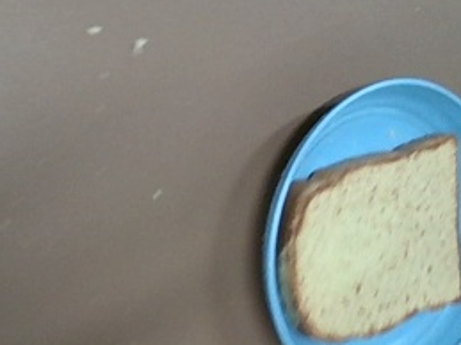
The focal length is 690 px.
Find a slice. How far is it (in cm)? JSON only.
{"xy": [371, 232], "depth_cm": 41.5}
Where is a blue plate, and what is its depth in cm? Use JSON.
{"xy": [390, 112], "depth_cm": 43.2}
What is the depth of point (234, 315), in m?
0.406
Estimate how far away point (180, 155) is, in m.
0.374
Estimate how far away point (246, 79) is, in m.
0.388
